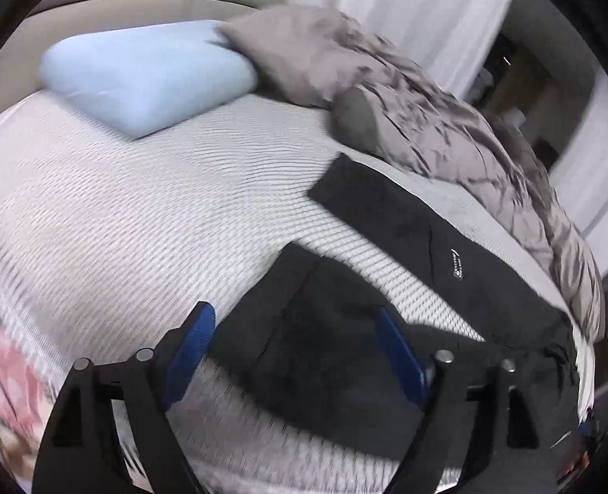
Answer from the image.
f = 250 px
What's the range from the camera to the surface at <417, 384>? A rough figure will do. Roughly 7 cm.
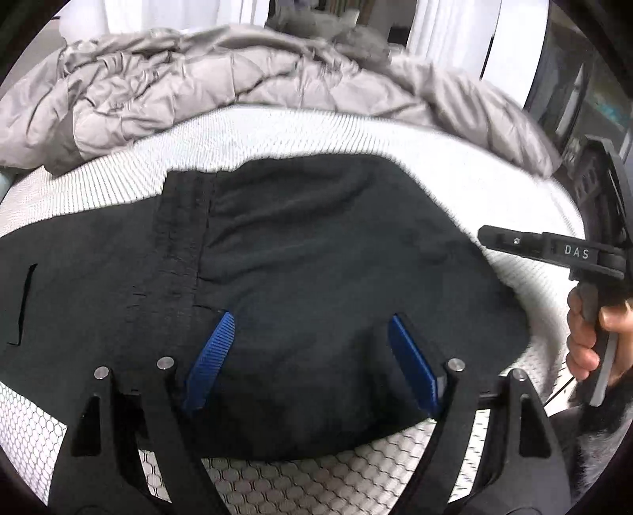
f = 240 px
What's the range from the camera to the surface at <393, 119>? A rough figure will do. Roughly 55 cm.
